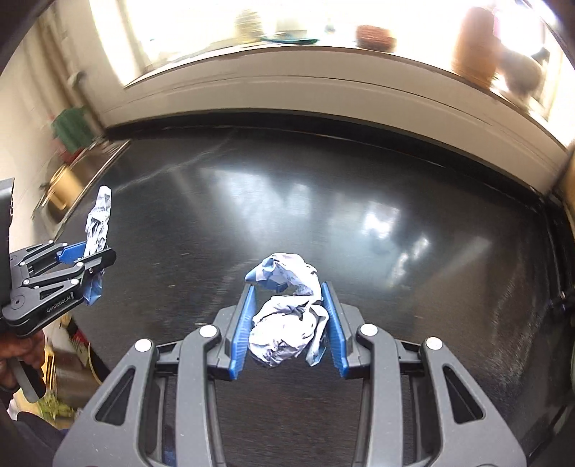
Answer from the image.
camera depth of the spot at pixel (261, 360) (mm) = 88
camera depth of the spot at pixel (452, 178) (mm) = 299
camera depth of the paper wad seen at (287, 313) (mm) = 102
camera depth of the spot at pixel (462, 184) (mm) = 290
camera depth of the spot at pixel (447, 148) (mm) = 286
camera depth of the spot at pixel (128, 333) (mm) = 218
